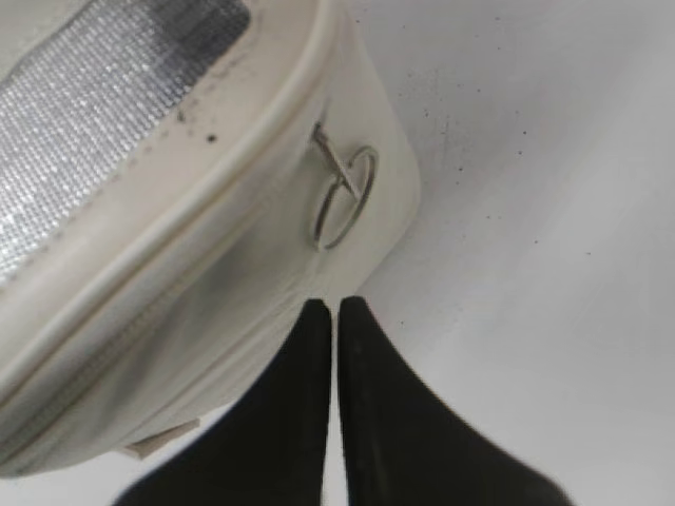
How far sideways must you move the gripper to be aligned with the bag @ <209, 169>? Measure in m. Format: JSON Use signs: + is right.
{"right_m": -0.019}
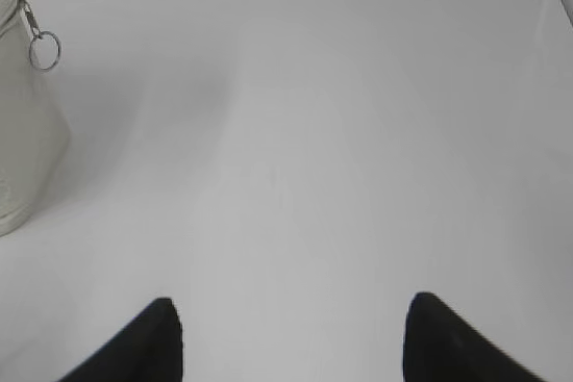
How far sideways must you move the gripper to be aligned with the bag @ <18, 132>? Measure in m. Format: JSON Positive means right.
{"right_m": -0.200}
